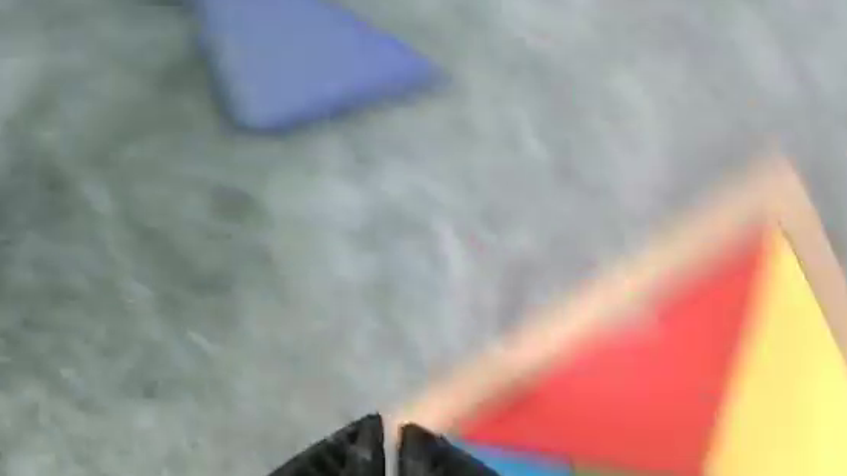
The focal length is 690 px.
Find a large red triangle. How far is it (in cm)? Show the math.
Location: (628, 404)
Edges: (611, 333), (701, 473)
Size in the image = √((701 - 611)² + (473 - 333)²) = 166 px
Actual size ≈ 4.7 cm
Depth = focal length · actual size / size in the image = 690 · 4.7 / 166 = 19.5 cm
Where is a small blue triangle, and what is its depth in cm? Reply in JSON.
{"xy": [296, 60], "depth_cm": 16.8}
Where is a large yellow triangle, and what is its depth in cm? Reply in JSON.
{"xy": [798, 439], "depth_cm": 19.0}
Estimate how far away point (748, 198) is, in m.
0.18
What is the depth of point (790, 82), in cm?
18.0
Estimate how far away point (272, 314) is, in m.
0.18
